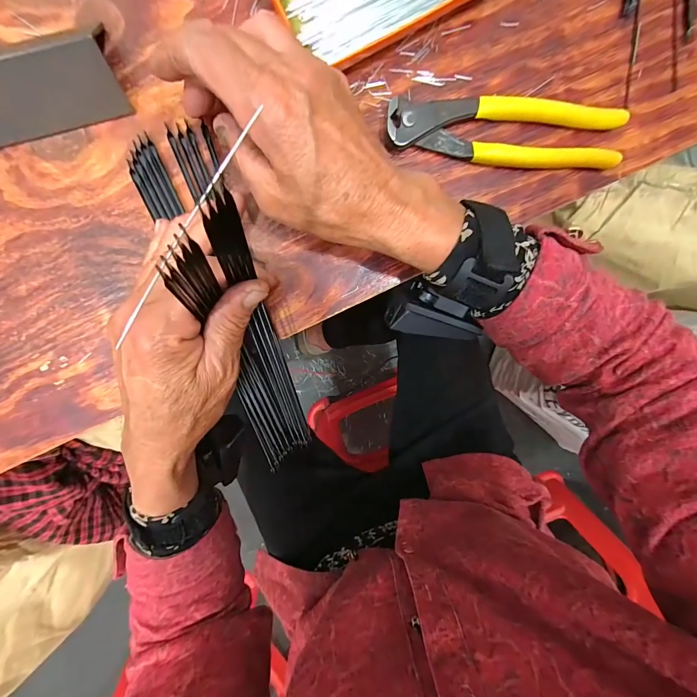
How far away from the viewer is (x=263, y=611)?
323 mm

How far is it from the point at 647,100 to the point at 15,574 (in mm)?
995

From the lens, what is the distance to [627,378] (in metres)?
0.224

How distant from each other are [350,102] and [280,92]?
41mm

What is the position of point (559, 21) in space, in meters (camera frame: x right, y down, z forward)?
(0.146, -0.226, 0.236)

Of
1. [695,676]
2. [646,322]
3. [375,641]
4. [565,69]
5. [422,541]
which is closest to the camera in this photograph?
[695,676]

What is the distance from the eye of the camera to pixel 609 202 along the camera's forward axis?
0.464 metres

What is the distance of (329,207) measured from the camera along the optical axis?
0.185 meters

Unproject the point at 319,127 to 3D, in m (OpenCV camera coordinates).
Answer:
(-0.015, -0.110, 0.170)

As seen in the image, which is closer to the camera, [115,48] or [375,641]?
[115,48]

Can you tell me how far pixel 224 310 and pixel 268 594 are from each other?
0.454 meters

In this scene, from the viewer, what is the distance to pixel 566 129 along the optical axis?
0.246 meters

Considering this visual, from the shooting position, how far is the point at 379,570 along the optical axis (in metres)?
0.310

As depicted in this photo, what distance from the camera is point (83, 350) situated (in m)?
0.239

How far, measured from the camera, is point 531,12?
233 mm

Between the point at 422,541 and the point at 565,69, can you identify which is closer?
the point at 565,69

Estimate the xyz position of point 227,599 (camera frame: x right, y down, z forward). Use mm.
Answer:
(-104, 216, 293)

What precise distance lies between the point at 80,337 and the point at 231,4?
24.1 cm

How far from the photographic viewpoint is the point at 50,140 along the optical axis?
0.221 m

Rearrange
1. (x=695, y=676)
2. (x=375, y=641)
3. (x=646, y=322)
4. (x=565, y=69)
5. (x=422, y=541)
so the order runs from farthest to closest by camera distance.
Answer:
(x=422, y=541), (x=375, y=641), (x=565, y=69), (x=646, y=322), (x=695, y=676)

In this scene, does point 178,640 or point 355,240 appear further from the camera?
point 178,640

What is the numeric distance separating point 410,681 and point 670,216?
586mm

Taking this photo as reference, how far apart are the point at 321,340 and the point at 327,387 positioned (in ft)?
0.585
